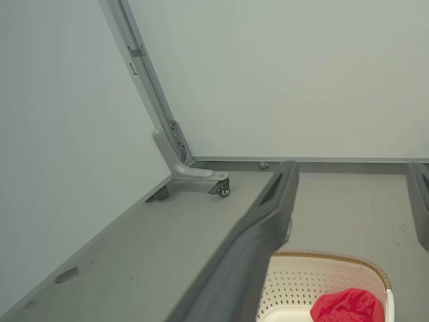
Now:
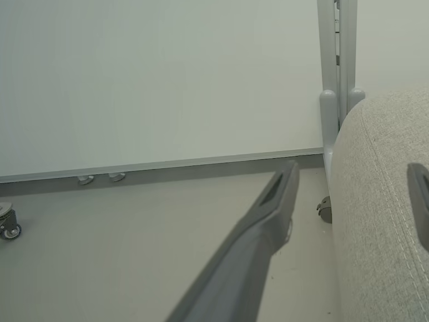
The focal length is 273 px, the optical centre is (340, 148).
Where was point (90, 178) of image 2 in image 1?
[267, 164]
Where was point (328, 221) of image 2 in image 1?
out of view
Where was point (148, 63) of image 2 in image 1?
[325, 89]
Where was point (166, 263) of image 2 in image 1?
[323, 224]
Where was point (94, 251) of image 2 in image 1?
hidden
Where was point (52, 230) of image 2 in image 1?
[247, 193]
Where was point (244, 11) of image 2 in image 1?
[394, 56]
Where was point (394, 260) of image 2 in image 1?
out of view
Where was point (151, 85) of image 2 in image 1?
[324, 104]
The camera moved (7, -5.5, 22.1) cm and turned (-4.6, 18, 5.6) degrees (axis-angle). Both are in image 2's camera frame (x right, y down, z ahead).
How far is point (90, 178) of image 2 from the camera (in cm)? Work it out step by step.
In image 1: (267, 164)
Lens distortion: too large to triangulate
Depth by eye ~ 73.9 cm
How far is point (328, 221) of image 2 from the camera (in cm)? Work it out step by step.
In image 1: out of view, so can't triangulate
Depth by eye ~ 60.1 cm
